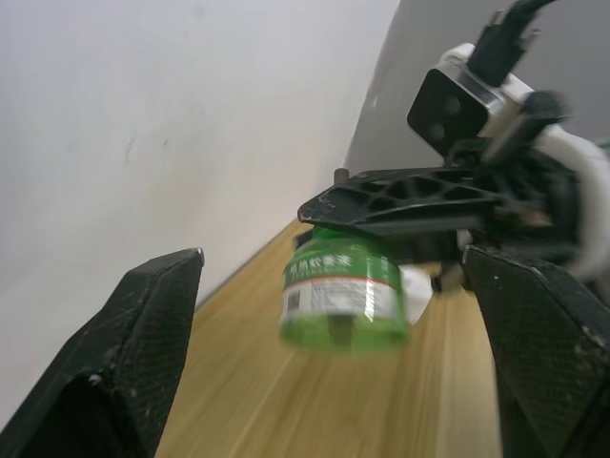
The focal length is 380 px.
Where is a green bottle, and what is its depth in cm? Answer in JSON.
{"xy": [344, 302], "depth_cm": 11.0}
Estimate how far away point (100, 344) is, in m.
0.061
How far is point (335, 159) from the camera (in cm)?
62.6
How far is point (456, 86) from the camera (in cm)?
17.3
